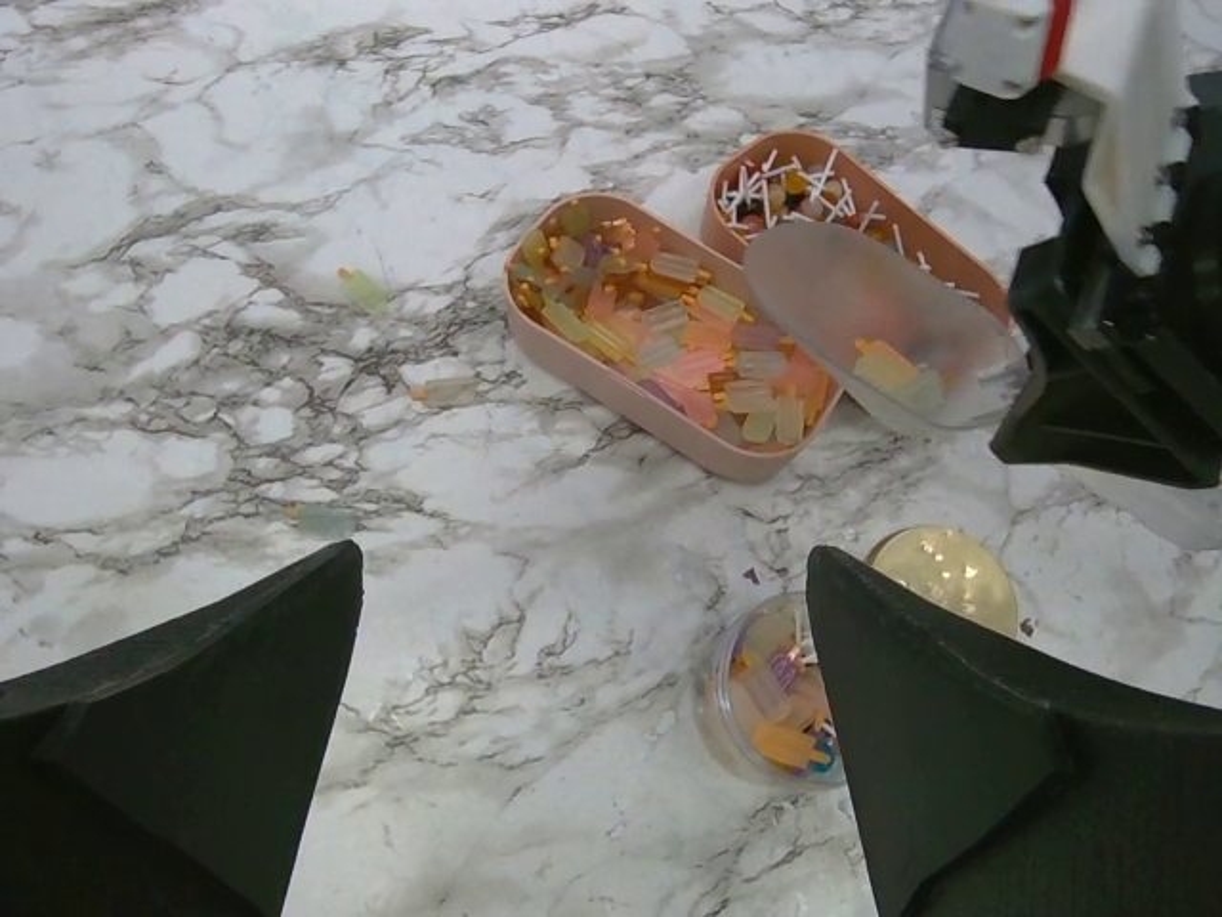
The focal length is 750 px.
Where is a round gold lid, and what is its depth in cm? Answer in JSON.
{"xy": [948, 568], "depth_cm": 39.7}
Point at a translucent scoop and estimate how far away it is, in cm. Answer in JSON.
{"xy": [923, 358], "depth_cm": 31.1}
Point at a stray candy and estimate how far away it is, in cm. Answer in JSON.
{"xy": [358, 285], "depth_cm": 43.6}
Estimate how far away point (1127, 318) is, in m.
0.186
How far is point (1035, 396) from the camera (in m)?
0.250
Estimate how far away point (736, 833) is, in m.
0.349
